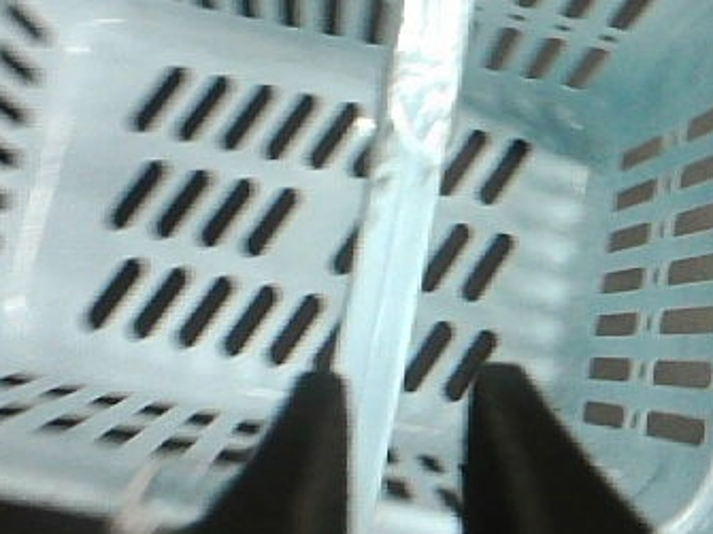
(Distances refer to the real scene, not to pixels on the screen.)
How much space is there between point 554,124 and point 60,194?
0.639 ft

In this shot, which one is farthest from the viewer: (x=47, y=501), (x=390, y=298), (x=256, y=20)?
(x=256, y=20)

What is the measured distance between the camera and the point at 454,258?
1.374 ft

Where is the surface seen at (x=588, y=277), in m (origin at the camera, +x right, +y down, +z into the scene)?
(0.088, 0.005, 0.403)

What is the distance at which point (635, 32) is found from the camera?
328 mm

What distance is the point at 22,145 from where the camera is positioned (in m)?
0.403

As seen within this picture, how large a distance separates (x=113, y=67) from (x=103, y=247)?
0.072 metres

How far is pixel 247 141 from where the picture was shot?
0.422 m

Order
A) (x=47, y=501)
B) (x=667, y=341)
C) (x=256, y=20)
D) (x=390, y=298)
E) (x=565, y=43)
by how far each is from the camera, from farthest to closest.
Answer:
(x=256, y=20) > (x=565, y=43) > (x=667, y=341) > (x=47, y=501) > (x=390, y=298)

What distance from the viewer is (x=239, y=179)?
1.379 ft

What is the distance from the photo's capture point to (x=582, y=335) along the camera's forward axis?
1.306ft

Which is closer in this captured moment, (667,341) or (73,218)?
(667,341)

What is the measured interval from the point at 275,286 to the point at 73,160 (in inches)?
3.65

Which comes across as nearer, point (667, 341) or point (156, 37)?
point (667, 341)

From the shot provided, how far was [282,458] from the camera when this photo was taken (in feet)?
0.314

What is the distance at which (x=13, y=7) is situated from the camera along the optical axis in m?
0.370

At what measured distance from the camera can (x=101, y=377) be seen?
40.7 cm

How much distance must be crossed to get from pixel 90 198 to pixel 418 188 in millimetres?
270

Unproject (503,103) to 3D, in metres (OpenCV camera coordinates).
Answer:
(0.057, -0.065, 0.412)

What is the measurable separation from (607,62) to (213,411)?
0.624 ft

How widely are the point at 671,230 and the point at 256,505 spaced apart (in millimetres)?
282

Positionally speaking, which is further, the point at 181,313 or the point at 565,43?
the point at 181,313

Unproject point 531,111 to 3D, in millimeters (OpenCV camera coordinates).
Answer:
(68, -61, 411)
